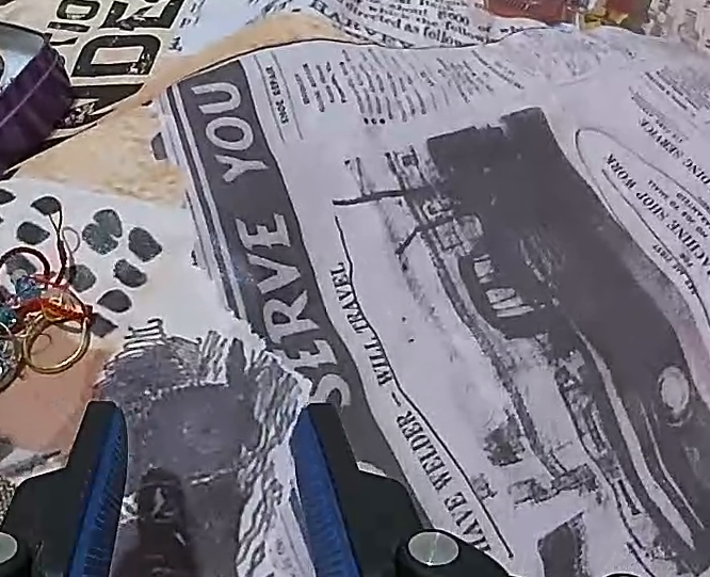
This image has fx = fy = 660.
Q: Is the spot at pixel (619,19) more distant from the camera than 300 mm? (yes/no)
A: yes
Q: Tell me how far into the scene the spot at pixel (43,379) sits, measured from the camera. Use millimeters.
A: approx. 157 mm
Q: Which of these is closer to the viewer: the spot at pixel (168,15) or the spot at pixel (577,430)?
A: the spot at pixel (577,430)
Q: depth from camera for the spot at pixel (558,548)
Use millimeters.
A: approx. 145 mm
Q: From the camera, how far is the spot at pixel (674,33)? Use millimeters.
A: approx. 372 mm
